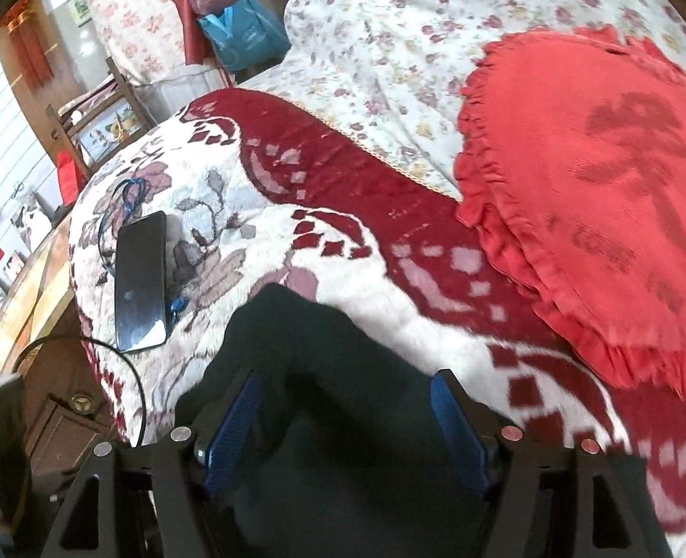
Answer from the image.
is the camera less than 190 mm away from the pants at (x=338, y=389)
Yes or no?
Yes.

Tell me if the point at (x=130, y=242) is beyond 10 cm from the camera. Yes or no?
Yes.

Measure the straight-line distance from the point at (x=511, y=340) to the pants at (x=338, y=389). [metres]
Roughly 0.121 m.

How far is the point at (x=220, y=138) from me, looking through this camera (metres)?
Roughly 0.354 m.

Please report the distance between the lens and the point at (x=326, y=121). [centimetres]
Roughly 38.8 cm.

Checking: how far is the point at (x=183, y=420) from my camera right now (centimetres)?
Roughly 15.4 cm.

